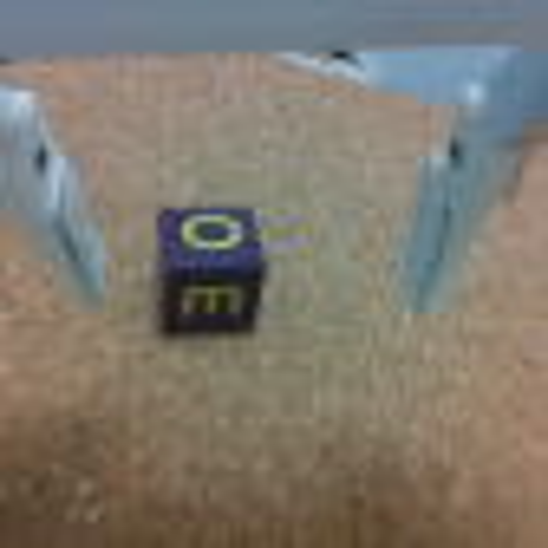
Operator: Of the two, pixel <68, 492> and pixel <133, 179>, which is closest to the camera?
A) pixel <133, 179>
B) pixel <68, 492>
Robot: B) pixel <68, 492>
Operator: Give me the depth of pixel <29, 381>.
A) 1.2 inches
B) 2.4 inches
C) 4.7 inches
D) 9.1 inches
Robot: D) 9.1 inches
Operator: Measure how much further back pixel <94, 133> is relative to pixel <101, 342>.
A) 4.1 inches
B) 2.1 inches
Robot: A) 4.1 inches
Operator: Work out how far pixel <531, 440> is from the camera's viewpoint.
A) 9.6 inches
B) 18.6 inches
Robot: A) 9.6 inches
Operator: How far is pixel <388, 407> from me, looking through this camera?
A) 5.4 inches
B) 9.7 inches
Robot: B) 9.7 inches
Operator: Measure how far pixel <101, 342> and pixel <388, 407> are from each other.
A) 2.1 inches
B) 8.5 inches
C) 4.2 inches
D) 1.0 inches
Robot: C) 4.2 inches
